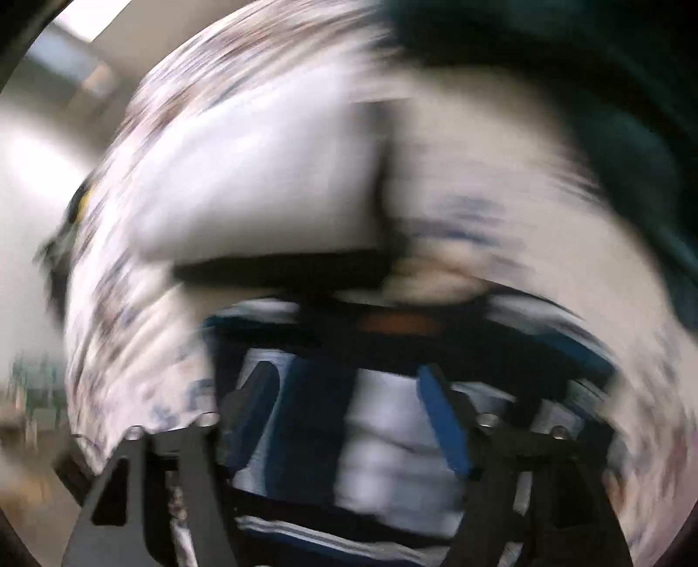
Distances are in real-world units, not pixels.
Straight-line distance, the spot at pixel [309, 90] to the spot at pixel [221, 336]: 27.4 centimetres.
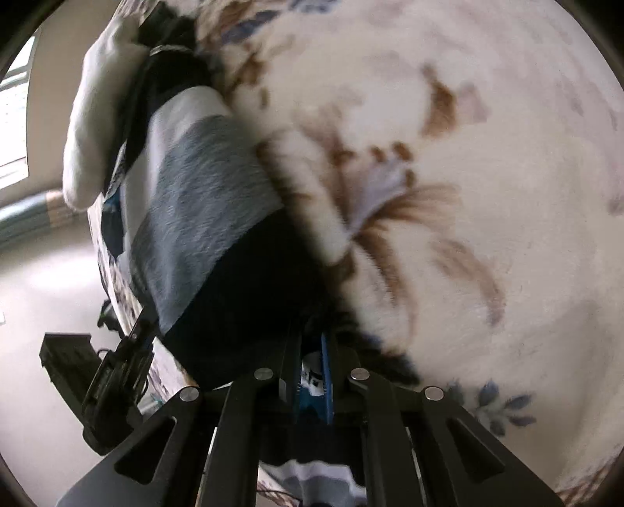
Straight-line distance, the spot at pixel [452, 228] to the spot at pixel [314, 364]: 8.3 centimetres.
